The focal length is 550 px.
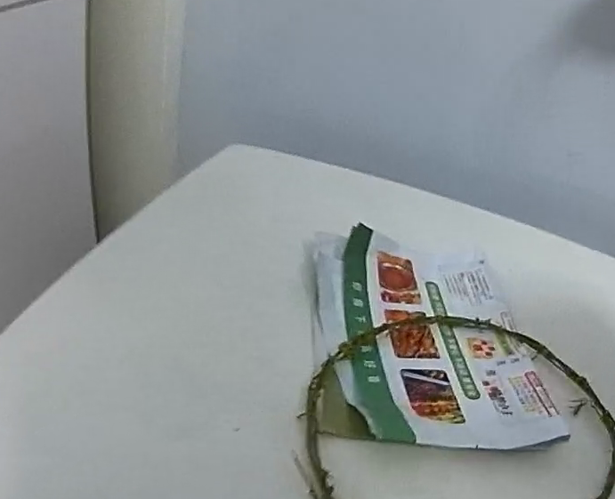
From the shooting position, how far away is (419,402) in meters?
0.228

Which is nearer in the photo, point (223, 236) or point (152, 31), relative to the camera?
point (223, 236)

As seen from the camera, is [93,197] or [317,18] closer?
[317,18]

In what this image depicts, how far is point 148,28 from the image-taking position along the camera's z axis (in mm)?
431

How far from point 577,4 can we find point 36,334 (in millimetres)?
402

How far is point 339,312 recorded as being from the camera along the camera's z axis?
276 mm

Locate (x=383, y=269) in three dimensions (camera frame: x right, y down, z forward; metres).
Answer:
(0.042, 0.011, 0.306)

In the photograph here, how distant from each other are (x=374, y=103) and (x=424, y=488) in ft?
1.056

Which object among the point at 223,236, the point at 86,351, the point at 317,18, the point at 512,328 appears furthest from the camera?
the point at 317,18

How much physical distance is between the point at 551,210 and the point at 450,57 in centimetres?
14.9

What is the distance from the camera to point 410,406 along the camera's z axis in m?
0.225

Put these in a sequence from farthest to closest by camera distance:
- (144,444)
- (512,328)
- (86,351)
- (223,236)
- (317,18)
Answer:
(317,18) > (223,236) > (512,328) > (86,351) > (144,444)

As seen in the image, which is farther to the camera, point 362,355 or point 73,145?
point 73,145

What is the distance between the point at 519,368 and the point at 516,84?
0.776 ft

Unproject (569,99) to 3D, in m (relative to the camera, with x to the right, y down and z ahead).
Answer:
(0.192, -0.123, 0.377)

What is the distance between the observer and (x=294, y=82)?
450 millimetres

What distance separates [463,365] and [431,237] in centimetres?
12.2

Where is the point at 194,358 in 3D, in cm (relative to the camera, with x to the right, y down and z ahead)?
(-5.2, 4.8, 24.4)

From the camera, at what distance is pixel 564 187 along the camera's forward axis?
1.349 ft

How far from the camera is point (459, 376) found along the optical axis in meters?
0.247

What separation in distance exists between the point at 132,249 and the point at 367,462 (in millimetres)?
185

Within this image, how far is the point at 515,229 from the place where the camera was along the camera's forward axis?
1.277 ft

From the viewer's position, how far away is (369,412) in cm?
21.6
